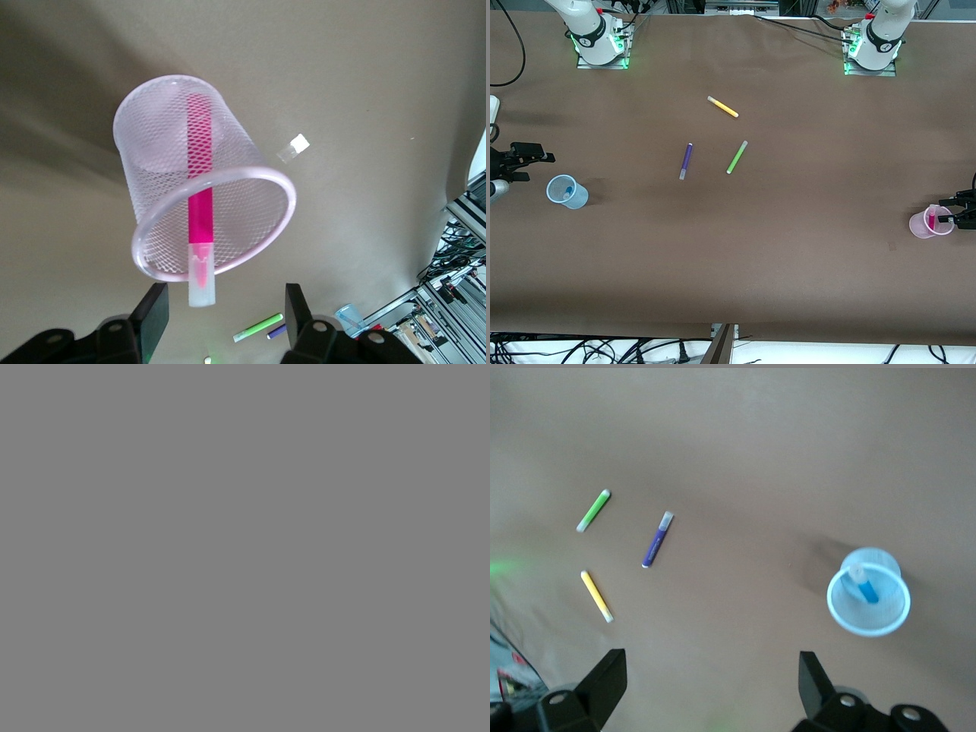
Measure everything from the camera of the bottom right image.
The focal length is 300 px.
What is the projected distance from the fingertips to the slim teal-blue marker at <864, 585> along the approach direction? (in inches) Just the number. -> 7.4
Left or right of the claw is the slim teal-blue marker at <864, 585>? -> right
